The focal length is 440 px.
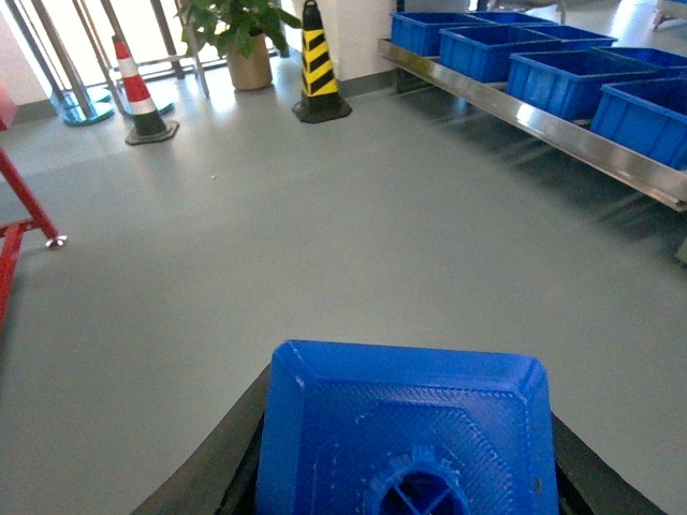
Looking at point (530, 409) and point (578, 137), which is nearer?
point (530, 409)

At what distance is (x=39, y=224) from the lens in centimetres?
176.8

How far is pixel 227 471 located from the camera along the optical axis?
0.209 feet

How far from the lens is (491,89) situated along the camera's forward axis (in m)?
1.898

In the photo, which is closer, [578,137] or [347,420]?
[347,420]

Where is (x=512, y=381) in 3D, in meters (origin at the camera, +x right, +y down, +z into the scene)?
(0.025, 0.018, 0.067)

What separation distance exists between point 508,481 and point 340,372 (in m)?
0.029

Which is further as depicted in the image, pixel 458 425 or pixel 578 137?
pixel 578 137

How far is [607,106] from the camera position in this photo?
58.64 inches

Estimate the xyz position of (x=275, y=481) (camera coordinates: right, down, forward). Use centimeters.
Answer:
(-1.2, 3.2, 6.4)

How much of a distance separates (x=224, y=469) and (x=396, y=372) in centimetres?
2.9

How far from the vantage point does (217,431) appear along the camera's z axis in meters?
0.072

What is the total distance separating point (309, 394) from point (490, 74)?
2200 mm

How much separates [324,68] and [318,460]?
2.745 metres

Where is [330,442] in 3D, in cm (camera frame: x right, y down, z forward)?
(-0.3, 2.5, 6.2)

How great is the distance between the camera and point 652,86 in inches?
63.40

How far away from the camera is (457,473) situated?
61 mm

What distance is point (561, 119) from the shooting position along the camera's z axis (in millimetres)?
1626

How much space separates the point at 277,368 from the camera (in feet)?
0.228

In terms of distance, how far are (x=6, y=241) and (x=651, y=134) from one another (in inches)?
91.80
